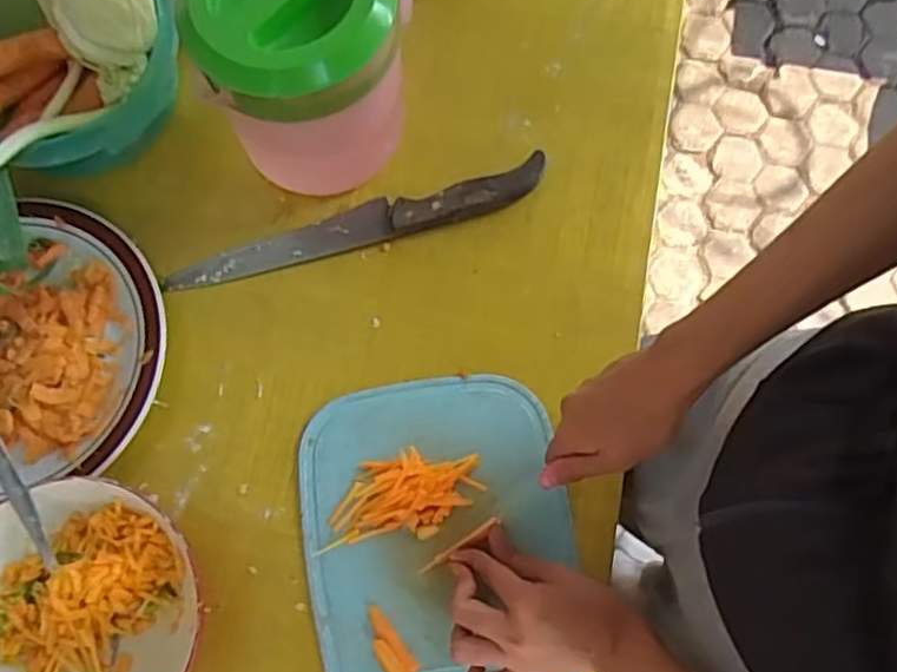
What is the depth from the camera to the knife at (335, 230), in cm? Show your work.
Edges: (164, 288), (544, 174)
Actual size parallel to the image plane ~ 30.4 cm
Size in the image = sqrt((544 - 164)**2 + (288 - 174)**2) = 397 px
Focal length ~ 750 px
Depth = focal length * actual size / size in the image = 750 * 30.4 / 397 = 57.4 cm
